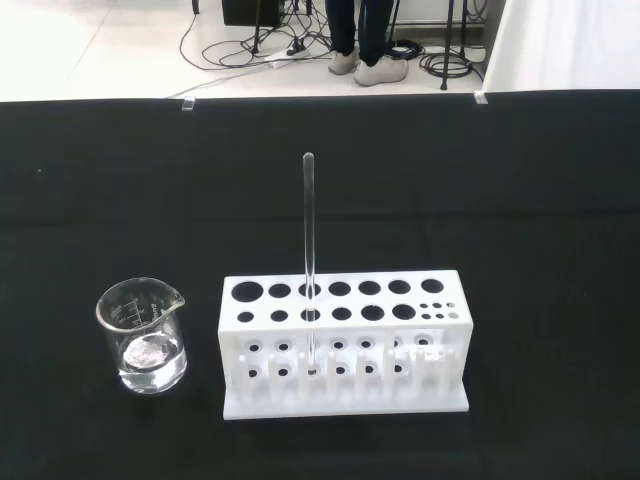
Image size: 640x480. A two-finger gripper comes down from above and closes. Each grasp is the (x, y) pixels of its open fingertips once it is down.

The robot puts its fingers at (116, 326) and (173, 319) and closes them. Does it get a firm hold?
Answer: No

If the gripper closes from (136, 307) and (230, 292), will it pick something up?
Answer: No

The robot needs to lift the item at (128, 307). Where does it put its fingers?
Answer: [[94, 337], [193, 307]]

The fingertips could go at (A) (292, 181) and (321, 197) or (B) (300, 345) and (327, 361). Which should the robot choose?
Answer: A

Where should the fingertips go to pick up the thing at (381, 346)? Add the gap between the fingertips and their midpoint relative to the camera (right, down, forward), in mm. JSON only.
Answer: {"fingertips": [[295, 196], [330, 186]], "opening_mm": 31, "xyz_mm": [-7, -39, 477]}

